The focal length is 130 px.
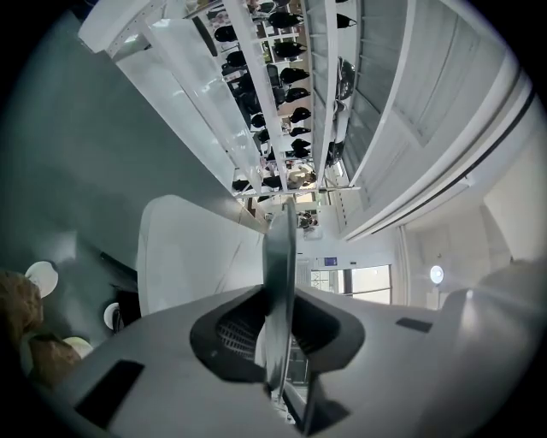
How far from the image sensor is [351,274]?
3997mm

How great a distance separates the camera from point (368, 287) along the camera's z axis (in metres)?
3.72

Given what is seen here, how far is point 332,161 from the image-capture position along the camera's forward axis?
44.27 inches

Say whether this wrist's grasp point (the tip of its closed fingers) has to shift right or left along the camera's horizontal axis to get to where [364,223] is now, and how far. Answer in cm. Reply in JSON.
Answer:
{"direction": "right", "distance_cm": 208.7}

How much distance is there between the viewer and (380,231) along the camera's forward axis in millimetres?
4043

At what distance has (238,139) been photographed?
1.20 m

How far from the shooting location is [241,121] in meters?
1.26

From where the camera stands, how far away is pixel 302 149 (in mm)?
1690

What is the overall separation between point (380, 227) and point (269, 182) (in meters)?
2.71

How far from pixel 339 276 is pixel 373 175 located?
3.42 meters

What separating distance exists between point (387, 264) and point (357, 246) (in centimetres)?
141.6

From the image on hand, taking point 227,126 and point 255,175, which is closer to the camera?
point 227,126

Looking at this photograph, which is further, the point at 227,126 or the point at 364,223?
the point at 364,223

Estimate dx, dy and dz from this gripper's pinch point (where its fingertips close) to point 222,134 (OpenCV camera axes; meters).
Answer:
(-0.428, -0.793, 0.831)

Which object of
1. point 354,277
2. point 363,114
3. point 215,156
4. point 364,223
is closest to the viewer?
point 363,114

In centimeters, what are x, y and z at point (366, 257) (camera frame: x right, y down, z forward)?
(337.5, 127.7, 396.0)

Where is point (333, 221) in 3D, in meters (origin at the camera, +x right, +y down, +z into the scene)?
(2.302, 0.019, 4.563)

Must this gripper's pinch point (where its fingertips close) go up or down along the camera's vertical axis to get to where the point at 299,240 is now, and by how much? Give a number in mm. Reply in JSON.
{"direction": "down", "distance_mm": 644}

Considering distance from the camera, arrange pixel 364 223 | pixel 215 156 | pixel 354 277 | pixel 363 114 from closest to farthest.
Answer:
pixel 363 114, pixel 215 156, pixel 364 223, pixel 354 277

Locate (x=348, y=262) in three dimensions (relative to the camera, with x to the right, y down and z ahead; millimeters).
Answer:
(2679, 1434, 4062)

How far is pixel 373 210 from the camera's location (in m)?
2.16

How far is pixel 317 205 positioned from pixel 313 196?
27.87 inches

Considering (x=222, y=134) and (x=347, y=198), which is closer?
(x=222, y=134)

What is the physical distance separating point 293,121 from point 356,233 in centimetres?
344.0

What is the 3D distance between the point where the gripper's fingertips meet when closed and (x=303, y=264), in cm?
182.8

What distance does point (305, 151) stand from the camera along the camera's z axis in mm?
1725

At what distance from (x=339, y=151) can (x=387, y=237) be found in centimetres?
481.1
